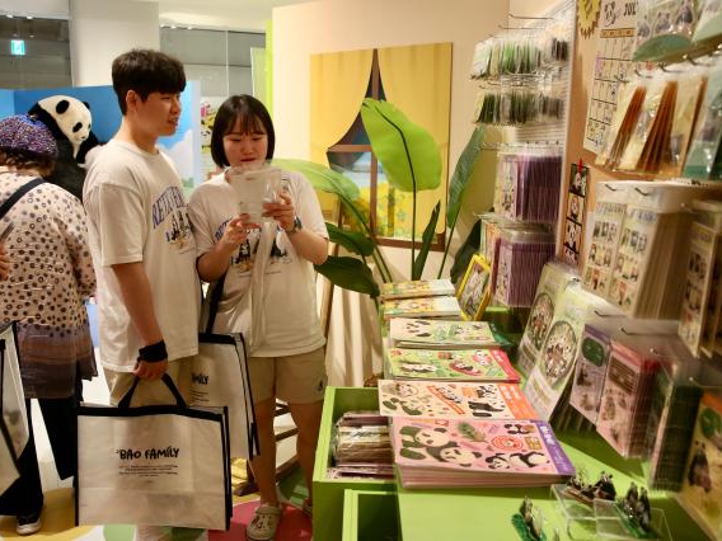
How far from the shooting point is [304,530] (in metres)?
2.49

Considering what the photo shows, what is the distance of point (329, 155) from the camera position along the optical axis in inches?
137

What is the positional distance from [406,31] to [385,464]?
237cm

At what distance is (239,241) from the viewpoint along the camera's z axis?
76.0 inches

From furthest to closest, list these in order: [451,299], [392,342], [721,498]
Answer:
[451,299], [392,342], [721,498]

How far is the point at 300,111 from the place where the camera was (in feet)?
11.9

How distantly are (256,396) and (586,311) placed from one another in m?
1.29

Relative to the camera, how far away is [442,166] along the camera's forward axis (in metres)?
3.12

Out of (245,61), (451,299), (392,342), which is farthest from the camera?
(245,61)

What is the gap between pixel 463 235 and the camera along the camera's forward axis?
3.10 metres

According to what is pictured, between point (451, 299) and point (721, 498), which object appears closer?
point (721, 498)

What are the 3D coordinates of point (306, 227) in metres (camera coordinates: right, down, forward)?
(-0.20, -0.15, 2.16)

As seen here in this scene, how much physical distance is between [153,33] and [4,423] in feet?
18.5

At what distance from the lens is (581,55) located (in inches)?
69.3

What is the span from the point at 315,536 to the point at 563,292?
2.98ft

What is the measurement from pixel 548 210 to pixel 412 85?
147cm

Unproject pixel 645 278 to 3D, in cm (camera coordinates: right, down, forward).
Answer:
(42, 1, 86)

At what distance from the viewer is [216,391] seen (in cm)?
203

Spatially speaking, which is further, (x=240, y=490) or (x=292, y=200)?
(x=240, y=490)

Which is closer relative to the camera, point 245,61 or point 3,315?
point 3,315

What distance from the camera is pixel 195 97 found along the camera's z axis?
4730 millimetres

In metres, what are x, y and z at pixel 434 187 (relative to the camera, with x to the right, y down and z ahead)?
(0.35, -0.40, 2.83)

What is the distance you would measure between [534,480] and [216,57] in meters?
7.50
